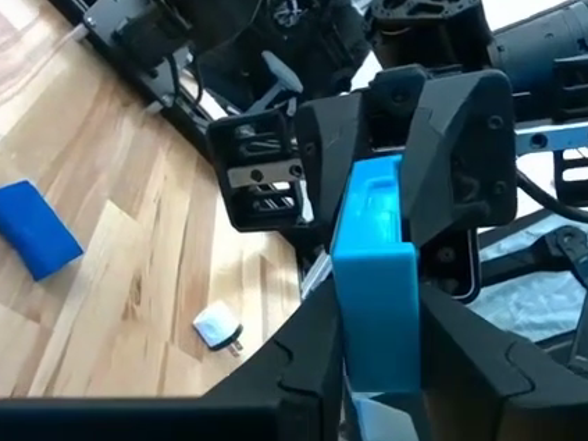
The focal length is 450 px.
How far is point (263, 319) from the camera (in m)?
0.529
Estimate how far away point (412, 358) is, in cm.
9.1
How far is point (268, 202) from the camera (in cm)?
22.7
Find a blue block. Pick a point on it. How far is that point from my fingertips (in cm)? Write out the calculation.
Where the fingertips would meet: at (373, 308), depth ≈ 11.0 cm
Blue block: at (13, 206), depth ≈ 28.3 cm
Forward = object depth - fingertip depth = 28.3 - 11.0 = 17.3 cm
Right of the fingertips ≈ -21.2 cm
Down from the fingertips ≈ -3.3 cm
Straight-line distance = √(forward² + right² + down²) = √(17.3² + (-21.2)² + (-3.3)²) = 27.6 cm
